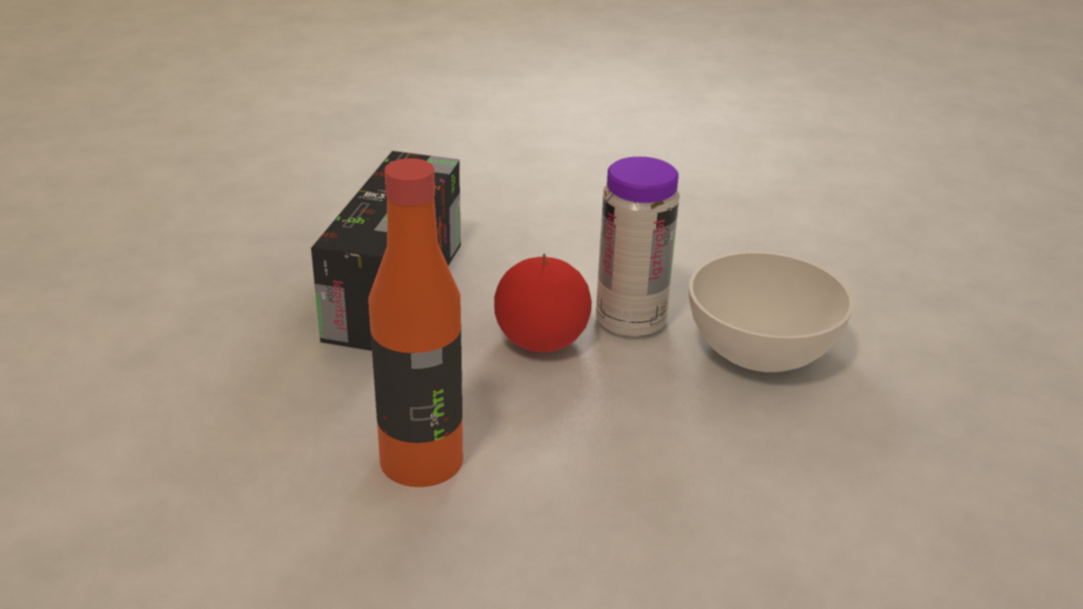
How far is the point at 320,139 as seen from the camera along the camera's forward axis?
4.138 feet

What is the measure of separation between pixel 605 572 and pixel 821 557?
5.65 inches

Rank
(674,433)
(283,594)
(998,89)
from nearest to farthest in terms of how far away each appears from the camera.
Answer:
(283,594) < (674,433) < (998,89)

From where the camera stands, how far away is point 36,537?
73.4cm

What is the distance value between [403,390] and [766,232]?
0.500m

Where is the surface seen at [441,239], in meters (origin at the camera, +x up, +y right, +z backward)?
(0.058, -0.089, -0.999)

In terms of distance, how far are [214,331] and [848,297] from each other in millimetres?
521

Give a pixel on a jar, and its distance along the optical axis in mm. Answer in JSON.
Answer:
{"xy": [637, 246], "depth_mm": 892}

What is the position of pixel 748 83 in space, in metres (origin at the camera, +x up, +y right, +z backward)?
(0.284, 0.265, -1.437)

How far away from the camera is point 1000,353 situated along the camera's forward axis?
0.941 meters

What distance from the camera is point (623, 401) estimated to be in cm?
87.2

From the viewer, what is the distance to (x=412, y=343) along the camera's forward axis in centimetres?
71.8

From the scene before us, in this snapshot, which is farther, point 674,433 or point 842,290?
point 842,290

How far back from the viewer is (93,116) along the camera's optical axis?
4.260ft

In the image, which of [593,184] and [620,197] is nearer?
[620,197]

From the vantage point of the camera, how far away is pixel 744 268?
3.154 ft

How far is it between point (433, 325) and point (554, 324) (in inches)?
7.30

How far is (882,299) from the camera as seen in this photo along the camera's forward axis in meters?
1.008
